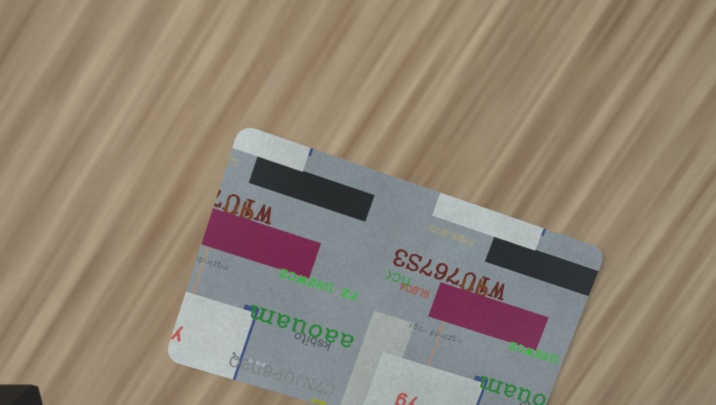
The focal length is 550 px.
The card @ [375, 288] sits five inches from the camera.
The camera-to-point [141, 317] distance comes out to five inches.
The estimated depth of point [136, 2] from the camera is four inches.
